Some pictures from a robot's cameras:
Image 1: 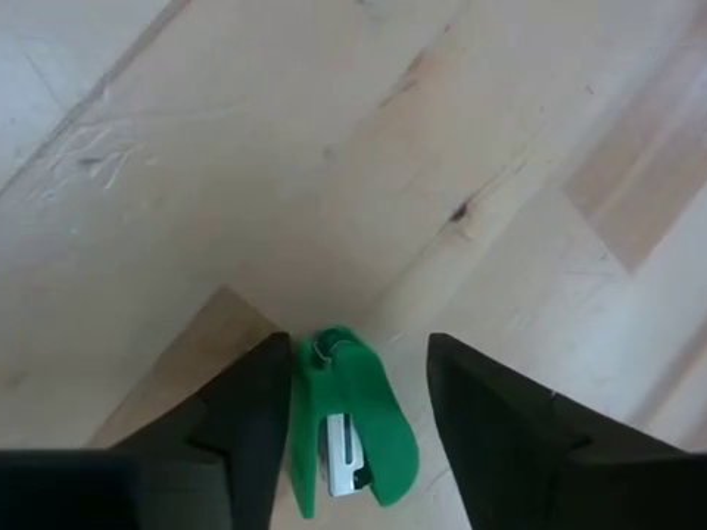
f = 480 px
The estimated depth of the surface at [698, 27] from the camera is 135 mm.
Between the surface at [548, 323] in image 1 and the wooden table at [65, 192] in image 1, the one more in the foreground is the wooden table at [65, 192] in image 1.
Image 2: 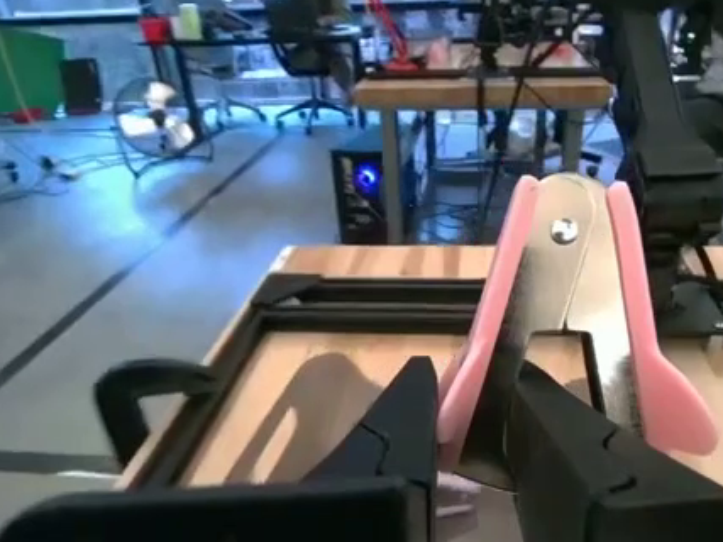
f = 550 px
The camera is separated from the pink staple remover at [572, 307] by 97 mm.
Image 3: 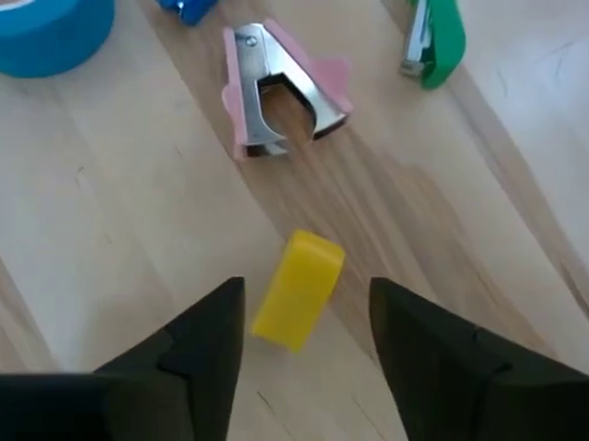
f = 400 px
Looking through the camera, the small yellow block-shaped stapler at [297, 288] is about 125 mm away.
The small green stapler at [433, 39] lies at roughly 152 mm from the camera.
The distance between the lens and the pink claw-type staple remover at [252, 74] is 141 mm.
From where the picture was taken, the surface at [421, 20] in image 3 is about 156 mm away.
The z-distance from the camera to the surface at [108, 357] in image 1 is 92 mm.
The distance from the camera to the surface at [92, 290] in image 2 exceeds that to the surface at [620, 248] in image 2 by 2435 mm.
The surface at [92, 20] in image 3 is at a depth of 137 mm.
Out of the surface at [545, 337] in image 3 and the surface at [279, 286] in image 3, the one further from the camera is the surface at [545, 337] in image 3.
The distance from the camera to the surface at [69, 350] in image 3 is 130 mm.
